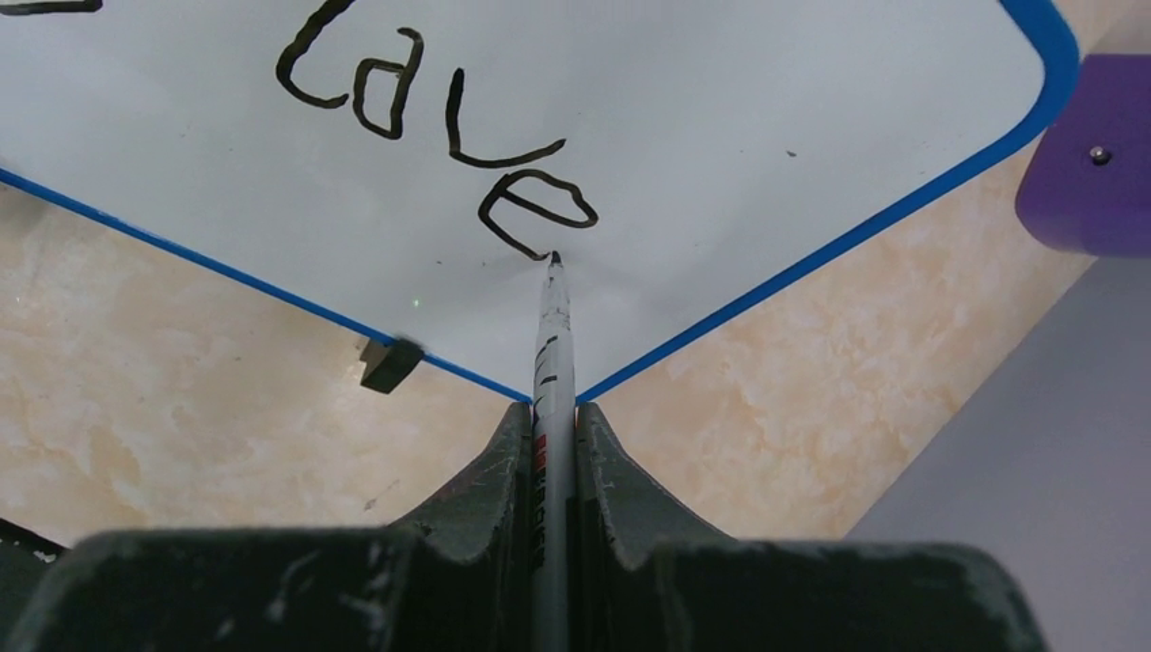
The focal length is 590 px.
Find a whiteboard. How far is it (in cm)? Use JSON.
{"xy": [318, 141], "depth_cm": 15.4}
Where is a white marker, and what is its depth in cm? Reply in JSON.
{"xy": [553, 413], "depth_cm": 12.2}
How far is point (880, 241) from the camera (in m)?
0.354
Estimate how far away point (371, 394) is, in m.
0.265
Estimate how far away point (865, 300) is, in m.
0.362
